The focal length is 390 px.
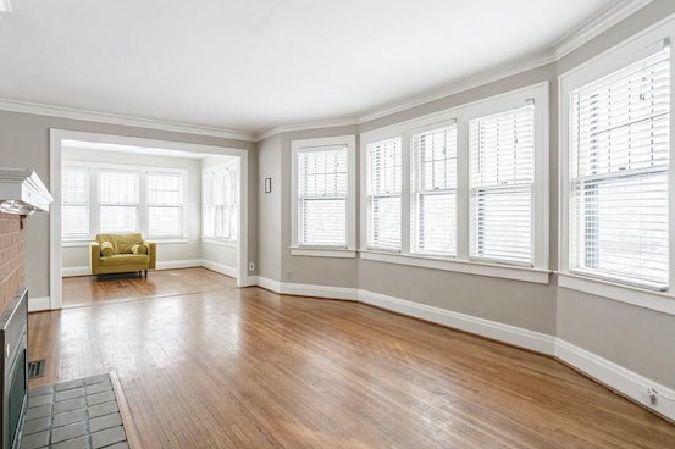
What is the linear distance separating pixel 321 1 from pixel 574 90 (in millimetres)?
2100

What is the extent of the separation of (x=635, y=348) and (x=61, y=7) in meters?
4.43

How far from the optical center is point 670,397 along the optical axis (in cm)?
236

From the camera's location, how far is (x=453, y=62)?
140 inches

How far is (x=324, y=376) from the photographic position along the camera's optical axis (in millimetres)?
2941

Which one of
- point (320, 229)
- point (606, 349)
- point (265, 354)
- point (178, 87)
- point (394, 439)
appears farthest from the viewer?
point (320, 229)

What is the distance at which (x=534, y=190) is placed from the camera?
347 cm

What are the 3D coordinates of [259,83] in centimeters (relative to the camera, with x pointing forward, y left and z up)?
(400, 83, 148)

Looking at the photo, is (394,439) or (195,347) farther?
(195,347)

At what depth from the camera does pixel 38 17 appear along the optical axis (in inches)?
103

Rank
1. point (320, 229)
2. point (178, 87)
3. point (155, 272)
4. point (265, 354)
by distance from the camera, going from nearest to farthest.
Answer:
point (265, 354), point (178, 87), point (320, 229), point (155, 272)

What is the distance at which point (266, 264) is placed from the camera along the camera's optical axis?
632 centimetres

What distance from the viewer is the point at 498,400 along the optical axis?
102 inches

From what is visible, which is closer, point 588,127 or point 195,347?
point 588,127

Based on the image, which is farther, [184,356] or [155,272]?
[155,272]

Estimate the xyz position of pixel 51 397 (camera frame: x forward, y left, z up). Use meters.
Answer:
(2.51, 1.90, -1.14)

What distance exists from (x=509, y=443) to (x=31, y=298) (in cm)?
537

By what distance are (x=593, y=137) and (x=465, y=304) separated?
1956mm

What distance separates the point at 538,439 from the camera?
2.16 metres

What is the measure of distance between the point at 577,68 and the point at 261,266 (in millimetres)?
5022

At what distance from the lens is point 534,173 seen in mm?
3464

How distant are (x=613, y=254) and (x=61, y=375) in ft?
13.7

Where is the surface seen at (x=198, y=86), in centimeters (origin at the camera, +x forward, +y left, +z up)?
(405, 150, 149)
